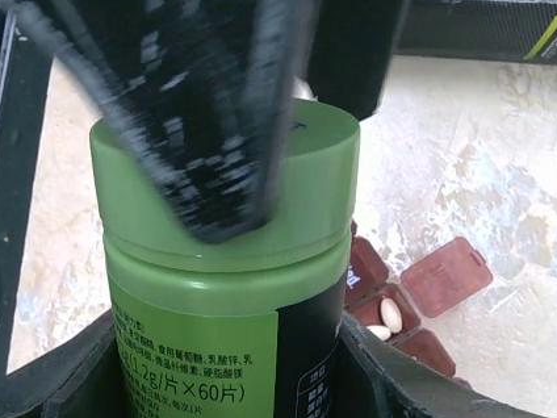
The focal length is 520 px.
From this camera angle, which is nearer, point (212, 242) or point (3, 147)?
point (212, 242)

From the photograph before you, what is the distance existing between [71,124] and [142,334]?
266 millimetres

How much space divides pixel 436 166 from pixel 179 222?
0.260 m

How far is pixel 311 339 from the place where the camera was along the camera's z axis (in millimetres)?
96

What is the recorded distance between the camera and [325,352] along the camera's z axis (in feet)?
0.334

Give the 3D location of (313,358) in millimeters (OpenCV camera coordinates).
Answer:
(7, 29, 98)

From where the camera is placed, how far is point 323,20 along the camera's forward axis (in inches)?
4.74

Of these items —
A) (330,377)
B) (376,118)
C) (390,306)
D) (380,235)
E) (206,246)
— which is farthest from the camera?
(376,118)

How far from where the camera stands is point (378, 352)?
0.104 meters

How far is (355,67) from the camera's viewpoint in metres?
0.123

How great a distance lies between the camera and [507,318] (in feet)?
0.944

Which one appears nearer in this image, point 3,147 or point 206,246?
point 206,246

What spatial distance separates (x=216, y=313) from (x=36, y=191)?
0.265 metres

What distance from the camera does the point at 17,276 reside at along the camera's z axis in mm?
299

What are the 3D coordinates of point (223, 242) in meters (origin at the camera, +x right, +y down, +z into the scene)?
(-0.008, 0.005, 0.079)

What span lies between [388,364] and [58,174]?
271mm

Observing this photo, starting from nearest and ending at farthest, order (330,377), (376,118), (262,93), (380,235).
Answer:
(262,93)
(330,377)
(380,235)
(376,118)

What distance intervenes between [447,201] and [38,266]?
0.243 metres

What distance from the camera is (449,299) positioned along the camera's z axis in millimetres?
265

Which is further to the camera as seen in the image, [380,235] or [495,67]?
[495,67]

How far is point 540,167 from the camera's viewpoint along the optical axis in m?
0.314

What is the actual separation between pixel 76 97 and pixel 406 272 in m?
0.229

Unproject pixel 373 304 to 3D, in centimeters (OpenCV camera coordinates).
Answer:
(5.1, 5.1, 27.9)
